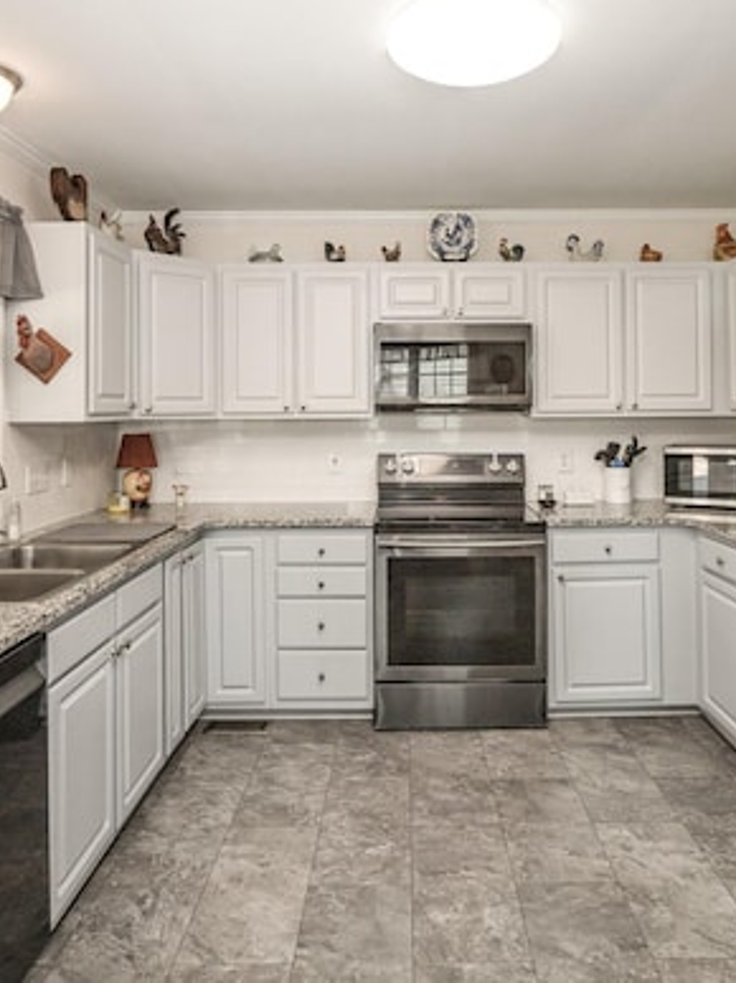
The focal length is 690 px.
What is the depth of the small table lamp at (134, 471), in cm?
365.5
